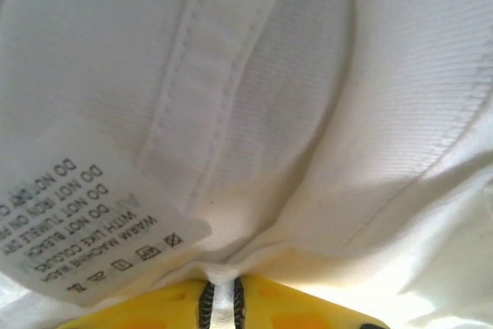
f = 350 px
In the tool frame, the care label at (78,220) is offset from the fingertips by 29 millimetres to the left, 32 millimetres up and 13 millimetres back.
